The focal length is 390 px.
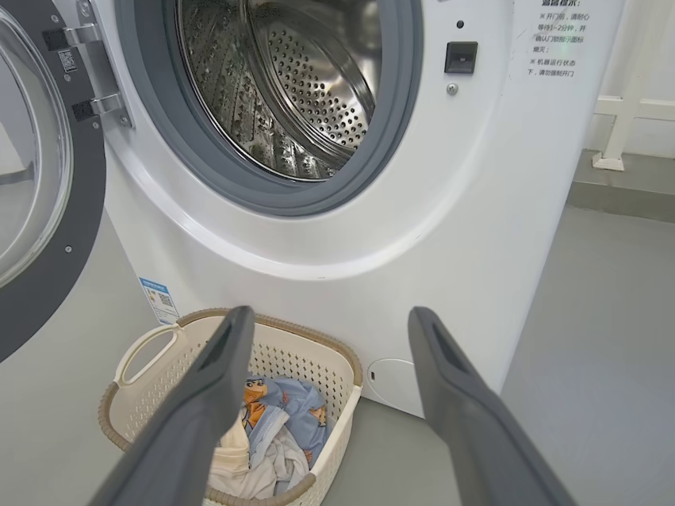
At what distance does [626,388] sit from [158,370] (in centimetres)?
64.3

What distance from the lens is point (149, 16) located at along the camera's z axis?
38.1cm

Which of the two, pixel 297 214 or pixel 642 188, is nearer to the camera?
pixel 297 214

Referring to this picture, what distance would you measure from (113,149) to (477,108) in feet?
1.38

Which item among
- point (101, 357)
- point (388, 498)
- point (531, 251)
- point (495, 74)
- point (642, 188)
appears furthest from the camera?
point (642, 188)

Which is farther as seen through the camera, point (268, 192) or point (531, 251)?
point (268, 192)

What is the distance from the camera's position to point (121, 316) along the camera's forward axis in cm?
72.9

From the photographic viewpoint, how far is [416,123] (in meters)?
0.32

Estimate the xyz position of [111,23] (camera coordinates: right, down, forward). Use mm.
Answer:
(-230, -235, 382)

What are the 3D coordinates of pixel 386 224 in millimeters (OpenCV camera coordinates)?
(47, -27, 384)

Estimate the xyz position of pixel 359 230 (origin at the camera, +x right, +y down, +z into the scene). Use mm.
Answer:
(22, -23, 403)

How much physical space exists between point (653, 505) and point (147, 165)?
0.71 meters

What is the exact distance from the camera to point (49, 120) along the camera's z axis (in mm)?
371

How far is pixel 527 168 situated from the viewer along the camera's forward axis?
0.29 meters

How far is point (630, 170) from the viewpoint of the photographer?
0.98 metres

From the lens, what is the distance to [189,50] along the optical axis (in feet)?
1.45

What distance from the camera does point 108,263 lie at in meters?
0.89

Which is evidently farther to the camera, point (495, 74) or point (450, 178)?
point (450, 178)

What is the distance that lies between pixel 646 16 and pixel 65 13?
104.1 centimetres

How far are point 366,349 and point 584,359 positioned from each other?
1.209ft

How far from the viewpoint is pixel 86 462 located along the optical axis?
0.50 m

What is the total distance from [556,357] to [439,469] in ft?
0.89

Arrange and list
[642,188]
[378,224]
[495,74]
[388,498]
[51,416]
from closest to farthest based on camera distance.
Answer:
[495,74]
[378,224]
[388,498]
[51,416]
[642,188]
